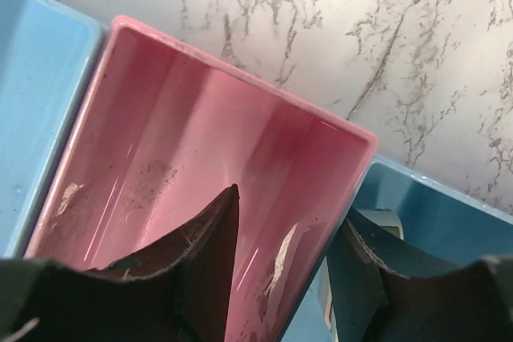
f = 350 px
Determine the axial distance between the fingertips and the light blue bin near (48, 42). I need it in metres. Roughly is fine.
About 0.05 metres.
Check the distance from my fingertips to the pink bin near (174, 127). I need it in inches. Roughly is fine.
About 2 inches.
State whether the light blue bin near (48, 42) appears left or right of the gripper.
Left.
